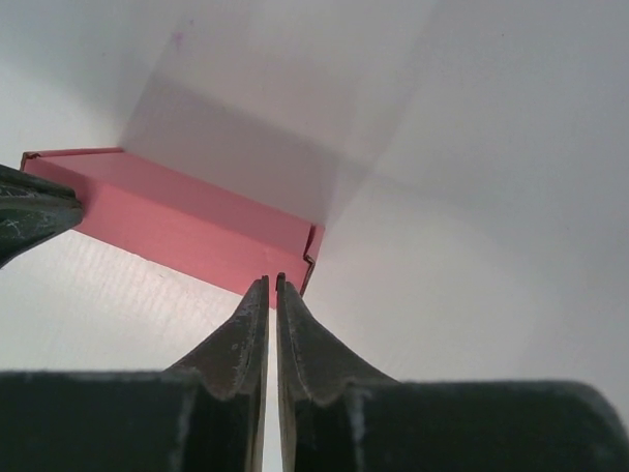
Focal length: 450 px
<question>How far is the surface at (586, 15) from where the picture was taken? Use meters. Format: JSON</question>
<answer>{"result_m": 0.233}</answer>
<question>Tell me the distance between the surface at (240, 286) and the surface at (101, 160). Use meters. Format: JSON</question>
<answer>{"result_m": 0.099}</answer>
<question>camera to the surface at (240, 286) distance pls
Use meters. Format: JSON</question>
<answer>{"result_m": 0.176}</answer>
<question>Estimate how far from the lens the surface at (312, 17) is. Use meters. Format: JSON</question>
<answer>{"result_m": 0.236}</answer>
